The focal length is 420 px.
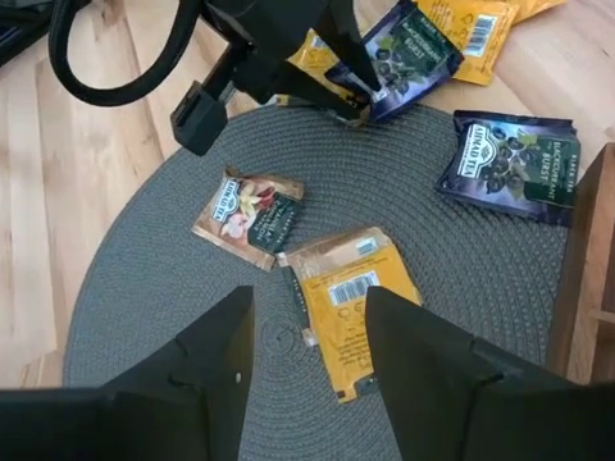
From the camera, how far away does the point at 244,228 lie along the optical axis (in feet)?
0.991

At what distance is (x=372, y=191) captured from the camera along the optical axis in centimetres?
28.7

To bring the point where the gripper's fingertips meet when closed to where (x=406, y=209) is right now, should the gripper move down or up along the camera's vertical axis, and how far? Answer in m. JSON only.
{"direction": "up", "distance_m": 0.033}

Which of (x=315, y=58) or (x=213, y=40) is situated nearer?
(x=315, y=58)

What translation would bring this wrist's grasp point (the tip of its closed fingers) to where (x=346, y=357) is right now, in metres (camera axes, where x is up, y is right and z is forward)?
(-0.056, 0.021, 0.138)

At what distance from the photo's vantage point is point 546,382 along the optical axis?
0.063m

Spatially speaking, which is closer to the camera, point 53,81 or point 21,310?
point 21,310

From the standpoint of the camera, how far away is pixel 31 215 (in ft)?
1.283

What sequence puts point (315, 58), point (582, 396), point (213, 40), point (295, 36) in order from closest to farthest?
point (582, 396), point (295, 36), point (315, 58), point (213, 40)

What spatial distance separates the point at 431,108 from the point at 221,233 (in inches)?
6.87

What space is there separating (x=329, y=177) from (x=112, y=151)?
22.4 cm

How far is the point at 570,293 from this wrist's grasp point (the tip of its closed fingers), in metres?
0.154

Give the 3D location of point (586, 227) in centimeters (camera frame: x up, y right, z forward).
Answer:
(0.2, 13.0, 20.4)

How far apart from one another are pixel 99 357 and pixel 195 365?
29.4 cm

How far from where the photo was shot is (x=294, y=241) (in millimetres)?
292

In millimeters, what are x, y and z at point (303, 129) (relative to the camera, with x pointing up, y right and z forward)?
(78, -4, 323)

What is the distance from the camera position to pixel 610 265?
8.78 inches

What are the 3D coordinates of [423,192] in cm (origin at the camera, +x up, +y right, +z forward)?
(2.5, 7.4, 27.6)

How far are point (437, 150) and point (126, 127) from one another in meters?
0.288

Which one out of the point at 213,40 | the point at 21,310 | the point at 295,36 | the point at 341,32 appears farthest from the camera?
the point at 213,40

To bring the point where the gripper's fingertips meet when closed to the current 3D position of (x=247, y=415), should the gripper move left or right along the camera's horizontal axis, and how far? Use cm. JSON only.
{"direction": "left", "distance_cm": 4.0}

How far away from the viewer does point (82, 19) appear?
48.4cm

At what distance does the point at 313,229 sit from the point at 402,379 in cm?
20.9

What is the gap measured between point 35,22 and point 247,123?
1.205 feet

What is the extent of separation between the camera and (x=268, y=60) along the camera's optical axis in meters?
0.229

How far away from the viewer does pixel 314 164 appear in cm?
30.9

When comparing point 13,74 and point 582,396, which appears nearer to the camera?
point 582,396
